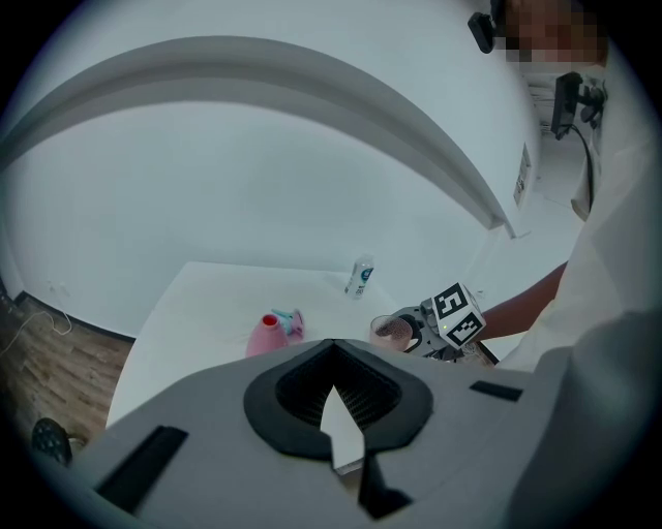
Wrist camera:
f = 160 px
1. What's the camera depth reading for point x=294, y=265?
The camera is 66.9 cm from point x=294, y=265.
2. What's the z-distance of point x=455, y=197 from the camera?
Maybe 79.3 cm.
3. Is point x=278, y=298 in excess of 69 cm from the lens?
Nope.
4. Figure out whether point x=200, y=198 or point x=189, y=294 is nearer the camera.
That's point x=189, y=294.
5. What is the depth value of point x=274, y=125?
The camera is 40.2 cm from point x=274, y=125.
